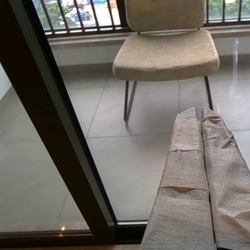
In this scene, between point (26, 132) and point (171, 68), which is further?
point (171, 68)

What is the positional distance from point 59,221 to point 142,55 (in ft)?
2.951

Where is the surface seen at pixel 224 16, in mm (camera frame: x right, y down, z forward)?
(629, -695, 1710)

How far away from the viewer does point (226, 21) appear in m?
1.729

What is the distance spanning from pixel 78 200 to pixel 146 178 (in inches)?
14.13

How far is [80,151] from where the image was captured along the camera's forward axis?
0.844 meters

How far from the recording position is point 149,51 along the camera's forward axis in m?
1.517

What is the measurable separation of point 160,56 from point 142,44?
14.4 centimetres

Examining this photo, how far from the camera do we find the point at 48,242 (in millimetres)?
1170

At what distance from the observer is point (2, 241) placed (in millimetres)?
1194

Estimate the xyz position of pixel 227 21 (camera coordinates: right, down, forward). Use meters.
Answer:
(0.664, -0.670, 1.733)

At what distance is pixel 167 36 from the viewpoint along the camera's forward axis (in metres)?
1.564

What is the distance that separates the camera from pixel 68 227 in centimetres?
114.0

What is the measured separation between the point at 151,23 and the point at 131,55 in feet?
0.820

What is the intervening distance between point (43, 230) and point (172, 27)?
1.202 meters

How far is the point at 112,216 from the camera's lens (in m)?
1.097

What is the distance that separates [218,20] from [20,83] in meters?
1.459

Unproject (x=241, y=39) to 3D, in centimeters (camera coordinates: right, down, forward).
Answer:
(76.2, -56.4, 174.6)

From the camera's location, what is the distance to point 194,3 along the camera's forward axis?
1511 millimetres
